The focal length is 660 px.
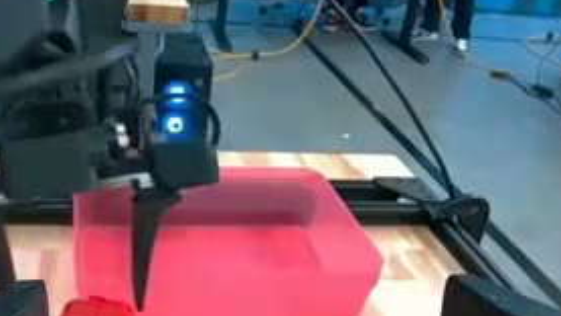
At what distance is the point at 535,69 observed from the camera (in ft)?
15.082

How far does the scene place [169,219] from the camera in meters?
0.670

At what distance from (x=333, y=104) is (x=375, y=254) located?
3.017m

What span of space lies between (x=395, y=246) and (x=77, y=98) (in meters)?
0.461

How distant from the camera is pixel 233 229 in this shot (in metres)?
0.684

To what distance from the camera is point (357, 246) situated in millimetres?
577

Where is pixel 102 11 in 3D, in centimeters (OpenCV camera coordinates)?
(-10.1, -8.3, 36.9)

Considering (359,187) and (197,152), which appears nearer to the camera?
(197,152)

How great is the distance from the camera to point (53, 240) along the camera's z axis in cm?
61.9

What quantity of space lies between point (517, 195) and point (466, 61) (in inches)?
81.03

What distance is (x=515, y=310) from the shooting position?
0.326 feet

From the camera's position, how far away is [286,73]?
391.4 centimetres

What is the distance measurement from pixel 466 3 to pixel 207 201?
425.7cm

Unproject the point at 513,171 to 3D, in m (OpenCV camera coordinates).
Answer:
(1.029, 0.065, 3.098)

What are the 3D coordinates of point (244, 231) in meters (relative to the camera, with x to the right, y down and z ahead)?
(-0.039, 0.077, 0.683)

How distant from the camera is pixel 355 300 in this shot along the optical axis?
21.82 inches

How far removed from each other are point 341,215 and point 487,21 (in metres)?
5.215

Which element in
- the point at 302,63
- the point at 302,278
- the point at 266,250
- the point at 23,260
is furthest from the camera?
the point at 302,63

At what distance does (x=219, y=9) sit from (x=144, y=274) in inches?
163.19

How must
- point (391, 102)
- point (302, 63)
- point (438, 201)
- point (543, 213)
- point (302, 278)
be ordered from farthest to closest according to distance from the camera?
point (302, 63), point (391, 102), point (543, 213), point (438, 201), point (302, 278)

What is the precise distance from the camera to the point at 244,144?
2.915m

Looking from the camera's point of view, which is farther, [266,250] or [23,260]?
[266,250]

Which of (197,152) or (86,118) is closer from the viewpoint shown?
(86,118)
